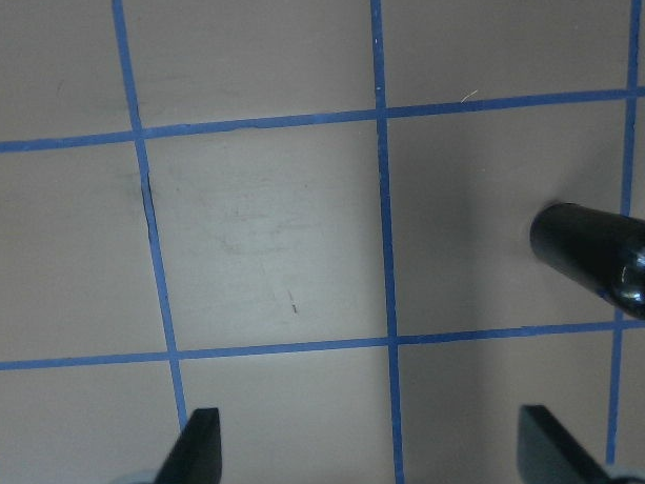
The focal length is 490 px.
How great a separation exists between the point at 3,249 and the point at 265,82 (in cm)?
32.5

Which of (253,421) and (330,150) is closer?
(330,150)

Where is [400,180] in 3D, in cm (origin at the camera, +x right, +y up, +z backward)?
(7.8, 6.2, -48.8)

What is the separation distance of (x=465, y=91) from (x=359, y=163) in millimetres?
122

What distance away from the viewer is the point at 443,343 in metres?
0.525

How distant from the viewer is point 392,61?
18.24 inches

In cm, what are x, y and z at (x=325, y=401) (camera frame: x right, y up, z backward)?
(0.4, -17.8, -54.3)

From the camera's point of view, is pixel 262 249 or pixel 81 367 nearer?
pixel 262 249

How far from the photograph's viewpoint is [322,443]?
555 mm

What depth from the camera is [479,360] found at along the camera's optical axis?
20.79 inches

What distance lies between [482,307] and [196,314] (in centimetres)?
30.5

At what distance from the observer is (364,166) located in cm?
48.6

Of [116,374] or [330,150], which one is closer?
[330,150]

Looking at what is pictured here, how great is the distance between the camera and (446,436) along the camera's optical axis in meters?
0.549

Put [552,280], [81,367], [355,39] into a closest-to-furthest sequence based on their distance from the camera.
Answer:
[355,39] < [552,280] < [81,367]

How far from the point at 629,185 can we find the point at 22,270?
631mm

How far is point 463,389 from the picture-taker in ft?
1.760

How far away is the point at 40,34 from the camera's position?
465mm

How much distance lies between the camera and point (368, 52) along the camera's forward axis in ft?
1.515

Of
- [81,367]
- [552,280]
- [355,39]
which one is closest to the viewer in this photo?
[355,39]

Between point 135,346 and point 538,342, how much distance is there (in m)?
0.436

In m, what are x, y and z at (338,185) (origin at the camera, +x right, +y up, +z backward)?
(0.016, 0.057, -0.490)

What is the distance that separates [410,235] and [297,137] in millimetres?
152
